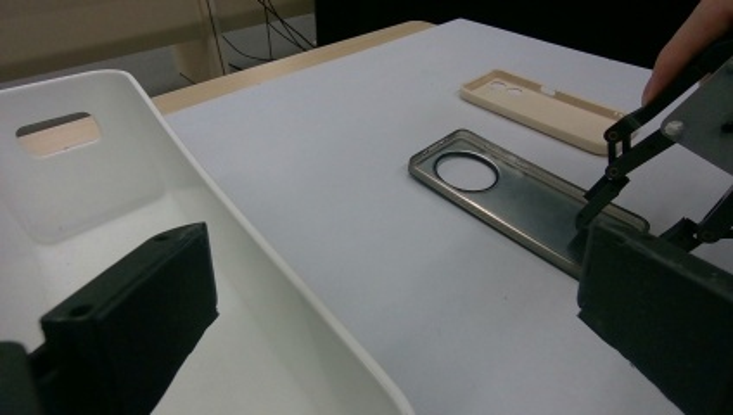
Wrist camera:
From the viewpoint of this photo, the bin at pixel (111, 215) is 0.268 meters away.
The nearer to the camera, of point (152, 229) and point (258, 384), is point (258, 384).
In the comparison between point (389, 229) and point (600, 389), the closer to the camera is point (600, 389).
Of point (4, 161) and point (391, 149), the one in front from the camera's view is point (4, 161).
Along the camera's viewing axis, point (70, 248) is 0.249 meters out.
